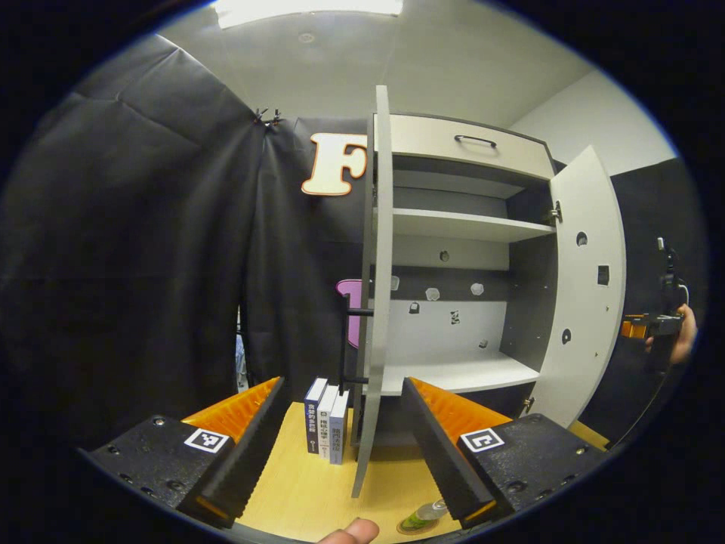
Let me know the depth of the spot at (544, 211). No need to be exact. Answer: Its depth is about 20 in.
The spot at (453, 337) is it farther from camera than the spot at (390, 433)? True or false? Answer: true
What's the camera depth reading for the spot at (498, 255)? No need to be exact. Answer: 29 in, roughly.
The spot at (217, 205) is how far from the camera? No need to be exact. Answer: Roughly 22 in.
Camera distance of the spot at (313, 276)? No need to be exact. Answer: The camera is 32 in from the spot at (313, 276).
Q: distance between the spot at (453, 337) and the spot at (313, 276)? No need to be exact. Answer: That's roughly 21 in.
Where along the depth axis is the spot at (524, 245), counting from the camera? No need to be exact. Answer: It's 25 in away.
